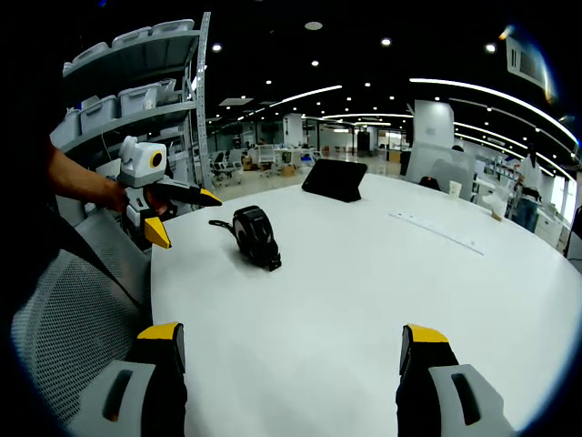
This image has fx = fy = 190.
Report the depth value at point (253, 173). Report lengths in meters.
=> 4.565 meters.
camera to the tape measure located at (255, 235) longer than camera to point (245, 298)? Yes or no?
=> Yes.
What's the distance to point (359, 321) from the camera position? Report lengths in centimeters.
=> 19.8 centimeters.
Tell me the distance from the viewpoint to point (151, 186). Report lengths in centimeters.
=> 25.1 centimeters.
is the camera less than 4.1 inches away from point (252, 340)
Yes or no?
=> No.
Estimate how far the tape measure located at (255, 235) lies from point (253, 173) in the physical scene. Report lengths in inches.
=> 181.7 inches.
